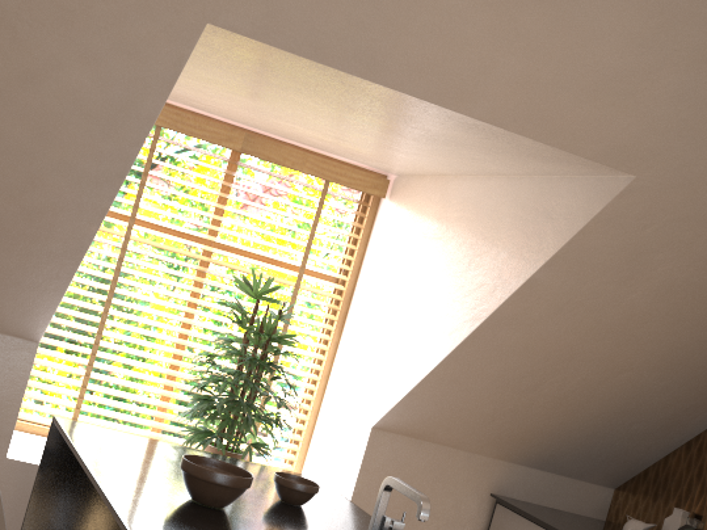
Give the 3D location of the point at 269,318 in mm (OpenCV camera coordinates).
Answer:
(-352, 222, 4849)

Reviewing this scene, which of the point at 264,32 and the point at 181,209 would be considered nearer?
the point at 264,32

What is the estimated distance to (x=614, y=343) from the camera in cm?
448

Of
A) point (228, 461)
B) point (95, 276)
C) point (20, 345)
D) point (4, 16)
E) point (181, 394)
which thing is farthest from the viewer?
point (181, 394)

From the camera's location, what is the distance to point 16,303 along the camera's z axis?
165 inches

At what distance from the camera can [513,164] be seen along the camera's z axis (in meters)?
4.19

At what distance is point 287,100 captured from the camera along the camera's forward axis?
414 cm

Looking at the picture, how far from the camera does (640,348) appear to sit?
451 cm

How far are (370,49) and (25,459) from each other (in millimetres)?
2234

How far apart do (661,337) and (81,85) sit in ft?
7.78

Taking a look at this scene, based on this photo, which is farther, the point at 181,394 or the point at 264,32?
the point at 181,394

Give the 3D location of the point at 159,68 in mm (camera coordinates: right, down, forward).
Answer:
(-558, -565, 3318)

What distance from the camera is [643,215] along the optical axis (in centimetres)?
390

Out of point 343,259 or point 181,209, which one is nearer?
point 181,209

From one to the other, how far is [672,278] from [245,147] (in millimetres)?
1977

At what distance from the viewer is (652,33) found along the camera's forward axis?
328 cm

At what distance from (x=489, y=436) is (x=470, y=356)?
2.09ft

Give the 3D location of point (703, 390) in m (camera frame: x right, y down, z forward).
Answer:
(1.39, 0.50, 4.76)

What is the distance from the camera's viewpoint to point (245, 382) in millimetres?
4876

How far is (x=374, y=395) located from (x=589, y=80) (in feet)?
6.63

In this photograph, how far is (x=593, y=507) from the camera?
539 cm

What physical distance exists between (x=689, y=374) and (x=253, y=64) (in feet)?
7.19

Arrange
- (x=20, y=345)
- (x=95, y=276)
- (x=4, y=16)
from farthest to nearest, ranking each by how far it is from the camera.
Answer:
(x=95, y=276) → (x=20, y=345) → (x=4, y=16)
